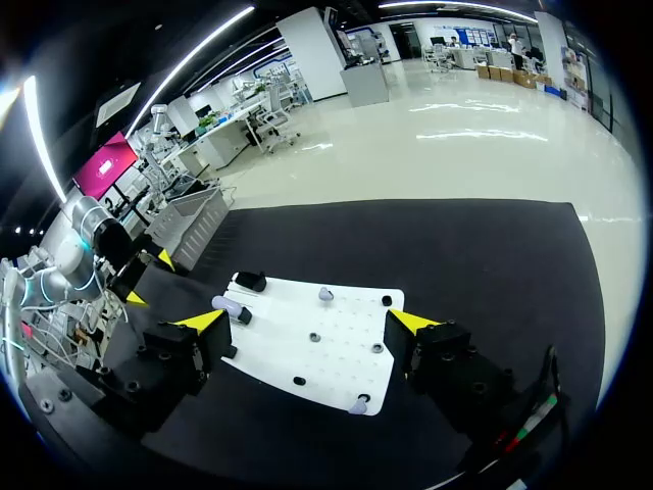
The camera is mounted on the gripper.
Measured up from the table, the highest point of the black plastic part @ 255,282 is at 35 mm.
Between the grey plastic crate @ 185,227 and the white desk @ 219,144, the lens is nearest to the grey plastic crate.
